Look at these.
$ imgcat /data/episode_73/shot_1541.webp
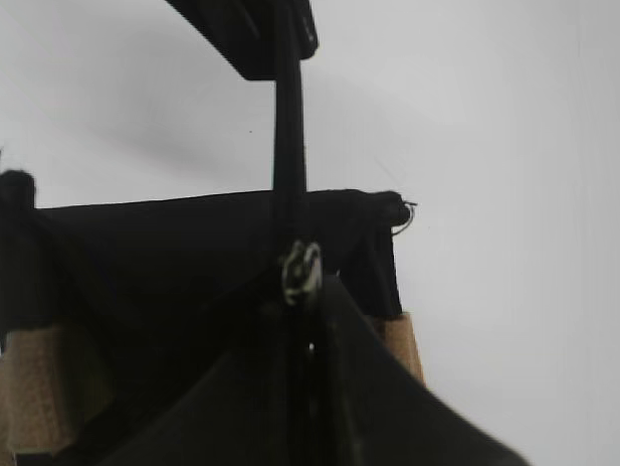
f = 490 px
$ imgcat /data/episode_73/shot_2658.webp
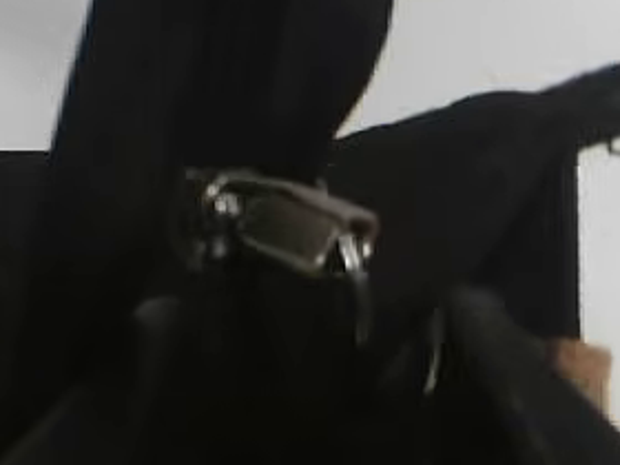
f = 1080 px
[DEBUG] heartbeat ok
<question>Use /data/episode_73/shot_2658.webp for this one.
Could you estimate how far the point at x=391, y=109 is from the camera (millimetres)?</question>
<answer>317 mm</answer>
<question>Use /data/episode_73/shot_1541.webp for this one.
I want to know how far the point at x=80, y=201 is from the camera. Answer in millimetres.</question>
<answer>271 mm</answer>
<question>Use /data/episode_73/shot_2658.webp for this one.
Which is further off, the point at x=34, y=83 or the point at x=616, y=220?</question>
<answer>The point at x=616, y=220</answer>
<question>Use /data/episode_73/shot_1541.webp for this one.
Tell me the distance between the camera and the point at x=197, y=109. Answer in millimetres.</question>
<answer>310 mm</answer>
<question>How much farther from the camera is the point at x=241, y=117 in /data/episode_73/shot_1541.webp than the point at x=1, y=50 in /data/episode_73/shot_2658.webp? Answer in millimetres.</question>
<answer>48 mm</answer>
